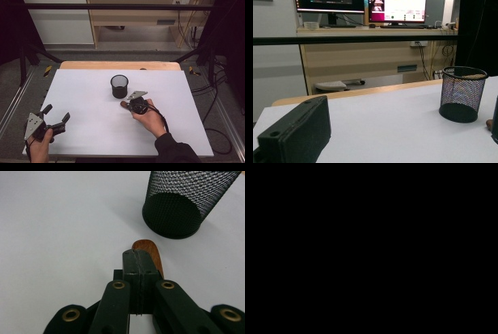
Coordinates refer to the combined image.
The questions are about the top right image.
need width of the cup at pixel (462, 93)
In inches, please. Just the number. 3.0
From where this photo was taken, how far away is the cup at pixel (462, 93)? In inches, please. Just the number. 13.4
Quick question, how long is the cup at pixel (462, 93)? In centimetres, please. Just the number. 12.5
